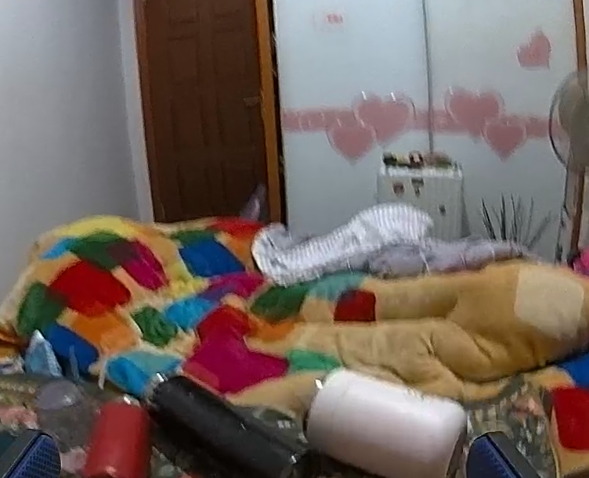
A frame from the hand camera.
range to the patchwork quilt near (274,317) = 93 cm.
camera range to the red cup near (117,458) = 37 cm.
direct distance the surface at (407,439)–the red cup near (117,458) = 25 cm.
the surface at (221,35) camera distance = 273 cm.
